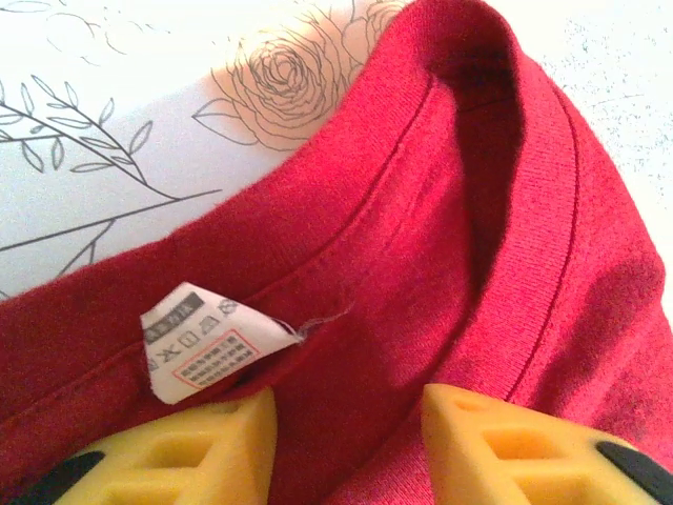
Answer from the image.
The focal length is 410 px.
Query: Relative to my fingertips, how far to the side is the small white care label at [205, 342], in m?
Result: From here, 0.027 meters to the left.
